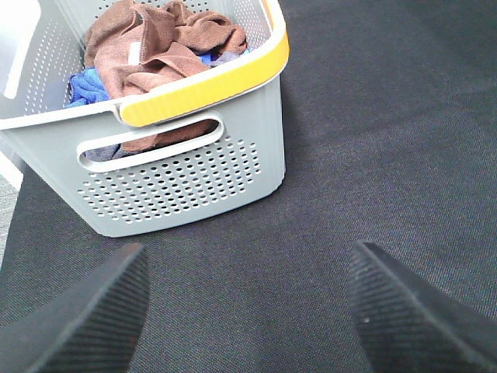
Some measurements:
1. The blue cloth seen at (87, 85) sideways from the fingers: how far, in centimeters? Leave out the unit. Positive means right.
-19.5
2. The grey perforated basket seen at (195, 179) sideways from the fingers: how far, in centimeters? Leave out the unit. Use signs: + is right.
-4.6
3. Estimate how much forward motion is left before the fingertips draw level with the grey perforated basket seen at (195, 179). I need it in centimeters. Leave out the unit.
23.9
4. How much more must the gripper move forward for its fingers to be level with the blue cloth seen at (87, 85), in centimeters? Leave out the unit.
39.1
